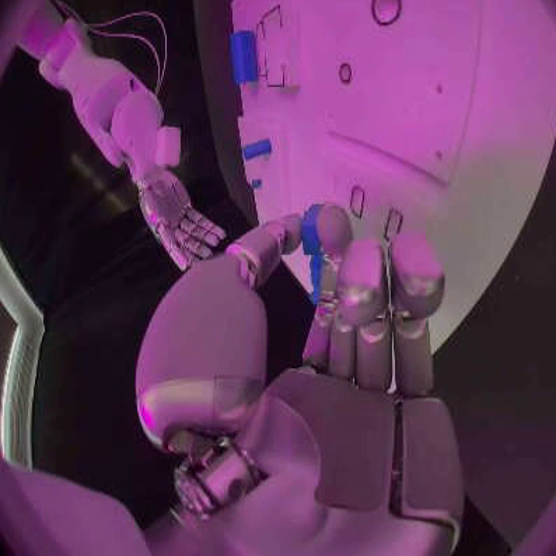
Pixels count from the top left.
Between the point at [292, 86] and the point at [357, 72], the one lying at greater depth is the point at [292, 86].
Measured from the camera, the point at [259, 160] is 27 centimetres away.
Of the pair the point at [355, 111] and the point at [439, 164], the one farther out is the point at [355, 111].
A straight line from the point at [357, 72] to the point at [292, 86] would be 8 centimetres long.
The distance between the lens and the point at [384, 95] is 8 centimetres.
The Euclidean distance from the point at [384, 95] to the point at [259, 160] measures 22 centimetres.
